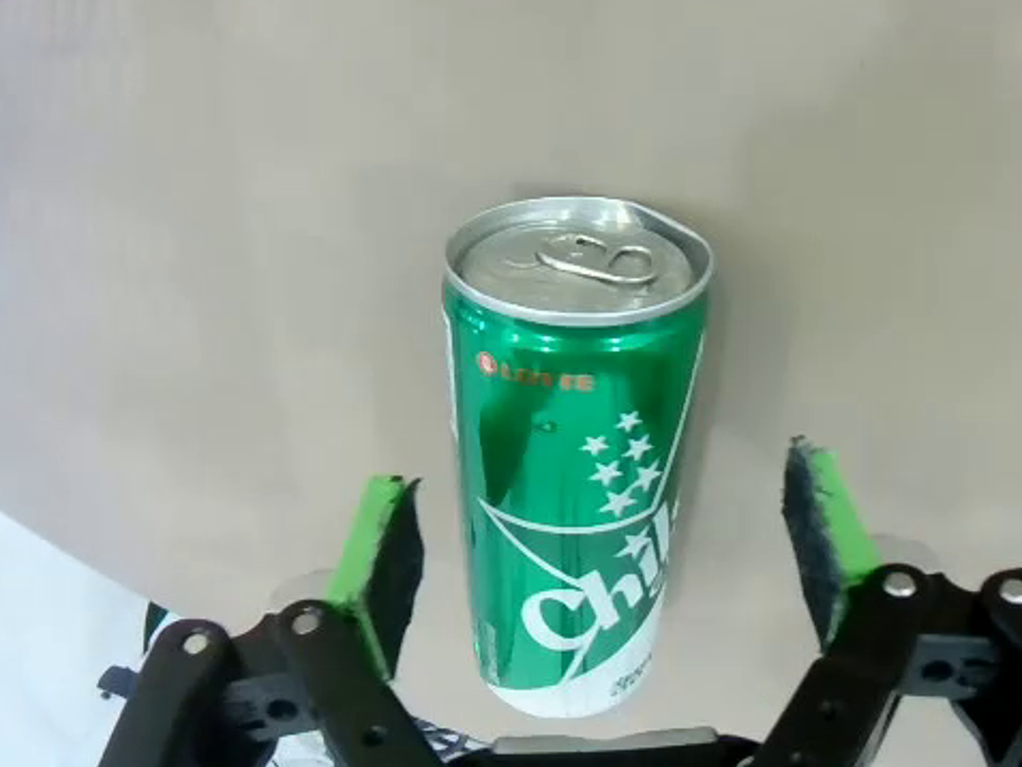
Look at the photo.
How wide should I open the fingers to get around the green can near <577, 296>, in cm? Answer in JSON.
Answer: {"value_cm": 4.7}
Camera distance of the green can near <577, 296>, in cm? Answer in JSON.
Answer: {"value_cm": 14.2}
